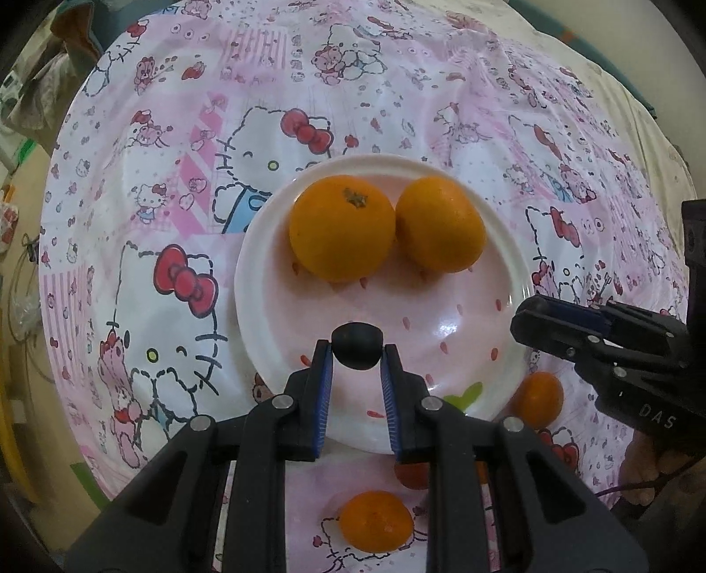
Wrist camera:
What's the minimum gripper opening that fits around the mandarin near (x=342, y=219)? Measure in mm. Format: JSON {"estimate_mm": 58}
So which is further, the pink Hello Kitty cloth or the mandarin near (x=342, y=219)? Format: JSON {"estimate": "pink Hello Kitty cloth"}
